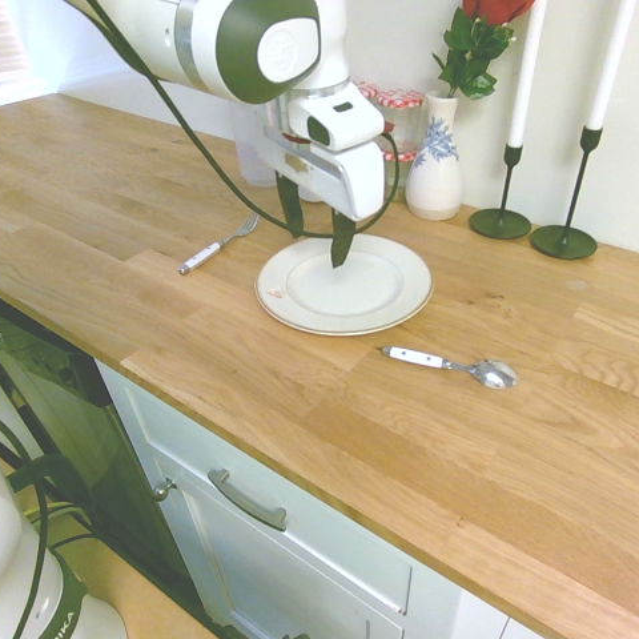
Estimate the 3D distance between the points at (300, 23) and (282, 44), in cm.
2.3
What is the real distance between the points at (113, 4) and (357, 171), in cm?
23.8
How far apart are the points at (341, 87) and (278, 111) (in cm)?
6.7
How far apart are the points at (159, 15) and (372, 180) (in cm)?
22.7
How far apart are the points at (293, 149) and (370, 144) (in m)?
0.106
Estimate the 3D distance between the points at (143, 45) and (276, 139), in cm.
18.5
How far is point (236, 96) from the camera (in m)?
0.426
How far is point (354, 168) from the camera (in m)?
0.507
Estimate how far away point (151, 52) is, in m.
0.438
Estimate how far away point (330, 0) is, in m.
0.447
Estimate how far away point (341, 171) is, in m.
0.533
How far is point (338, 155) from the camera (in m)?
0.506
